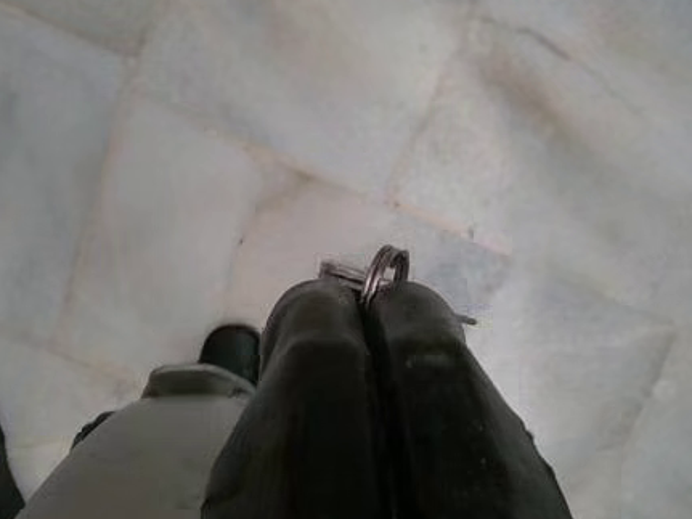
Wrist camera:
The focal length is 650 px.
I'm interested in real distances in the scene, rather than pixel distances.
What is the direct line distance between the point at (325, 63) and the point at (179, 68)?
~5.5 in
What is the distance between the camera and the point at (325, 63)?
~24.7 in
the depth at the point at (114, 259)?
~24.3 in
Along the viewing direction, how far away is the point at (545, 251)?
~25.5 in
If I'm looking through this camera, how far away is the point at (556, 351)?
~25.7 in
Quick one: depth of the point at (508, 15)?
~25.2 in
